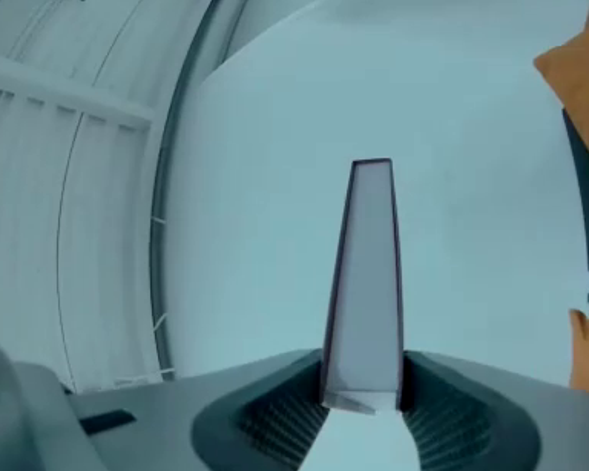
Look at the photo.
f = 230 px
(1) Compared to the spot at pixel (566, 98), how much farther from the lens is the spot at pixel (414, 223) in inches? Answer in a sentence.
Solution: The depth gap between the spot at pixel (566, 98) and the farther spot at pixel (414, 223) is 11.6 inches.
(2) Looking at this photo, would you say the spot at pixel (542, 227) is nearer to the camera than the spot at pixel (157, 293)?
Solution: yes
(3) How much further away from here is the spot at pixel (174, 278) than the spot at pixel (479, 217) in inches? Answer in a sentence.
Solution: Along the depth axis, the spot at pixel (174, 278) lies beyond the spot at pixel (479, 217) by 37.9 inches.
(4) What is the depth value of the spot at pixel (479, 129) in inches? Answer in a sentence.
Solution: The z-distance from the camera to the spot at pixel (479, 129) is 14.8 inches.
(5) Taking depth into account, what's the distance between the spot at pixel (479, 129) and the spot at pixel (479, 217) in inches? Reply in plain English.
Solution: Straight-line distance, the spot at pixel (479, 129) to the spot at pixel (479, 217): 8.1 inches.
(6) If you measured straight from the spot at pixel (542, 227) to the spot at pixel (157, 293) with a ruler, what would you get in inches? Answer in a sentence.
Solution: The distance separating the spot at pixel (542, 227) and the spot at pixel (157, 293) is roughly 73.4 inches.
